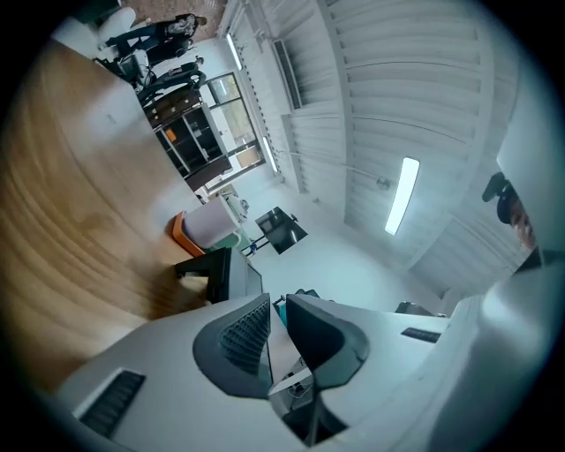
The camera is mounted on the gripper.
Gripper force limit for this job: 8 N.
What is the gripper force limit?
8 N
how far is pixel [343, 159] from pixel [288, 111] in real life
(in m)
1.5
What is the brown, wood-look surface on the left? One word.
Floor
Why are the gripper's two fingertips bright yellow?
They aren't yellow; the fingertips are black or dark grey.
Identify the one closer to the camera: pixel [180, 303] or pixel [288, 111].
pixel [180, 303]
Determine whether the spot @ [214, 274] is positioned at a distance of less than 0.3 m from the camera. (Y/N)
Y
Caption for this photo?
Tilted fisheye gripper view of a room
